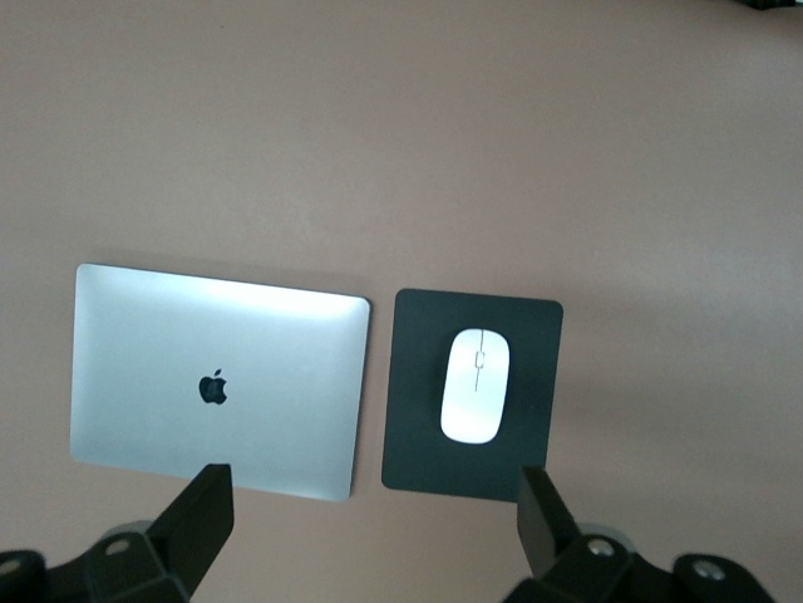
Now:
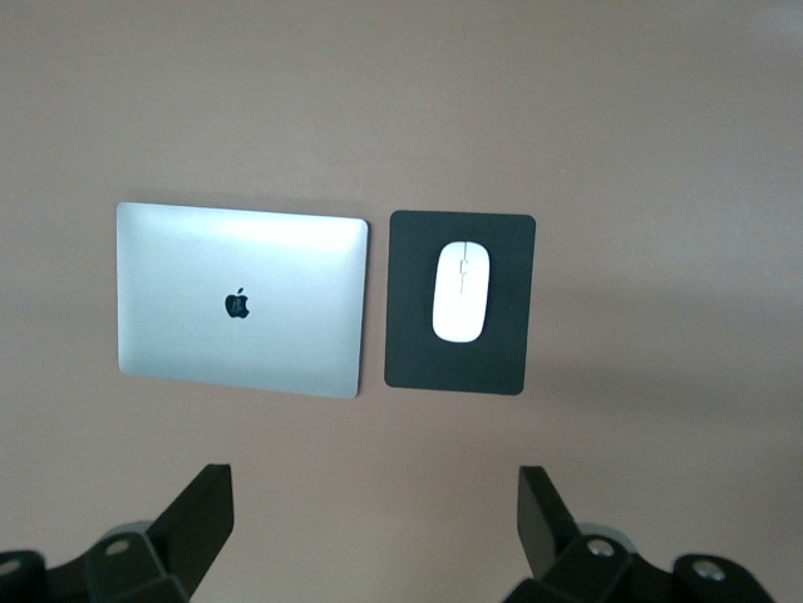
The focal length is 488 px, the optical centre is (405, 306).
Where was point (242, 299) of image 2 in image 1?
[219, 382]
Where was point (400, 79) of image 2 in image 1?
[414, 141]
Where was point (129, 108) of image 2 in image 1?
[98, 156]
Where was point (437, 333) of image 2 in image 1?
[445, 431]
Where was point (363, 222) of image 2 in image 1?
[364, 301]
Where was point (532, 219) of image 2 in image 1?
[559, 306]
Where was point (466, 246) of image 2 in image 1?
[482, 335]
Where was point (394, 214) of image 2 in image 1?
[400, 292]
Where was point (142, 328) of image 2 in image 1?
[100, 409]
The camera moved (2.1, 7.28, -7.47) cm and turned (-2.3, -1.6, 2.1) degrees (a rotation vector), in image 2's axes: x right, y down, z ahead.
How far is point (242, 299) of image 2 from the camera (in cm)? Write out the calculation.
Same point in image 1: (219, 382)
Lens distortion: small
Corrected for the turn = (219, 382) rotated by (2.3, 1.6, -2.1) degrees = (238, 368)
Parallax in y = 368 - 299 = 69 px
Pixels from centre = 368 - 306 = 62 px
Depth = (focal length * move down - pixels from centre * move ahead) / parallax = (488 * 7.28 - 62 * (-7.47)) / 69 = (3552.64 - (-463.14)) / 69 = 4015.78 / 69 = 58.2 cm
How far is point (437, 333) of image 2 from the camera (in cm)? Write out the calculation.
Same point in image 1: (445, 431)
Lens distortion: small
Corrected for the turn = (445, 431) rotated by (2.3, 1.6, -2.1) degrees = (462, 409)
Parallax in y = 409 - 333 = 76 px
Pixels from centre = 409 - 306 = 103 px
Depth = (focal length * move down - pixels from centre * move ahead) / parallax = (488 * 7.28 - 103 * (-7.47)) / 76 = (3552.64 - (-769.41)) / 76 = 4322.05 / 76 = 56.9 cm
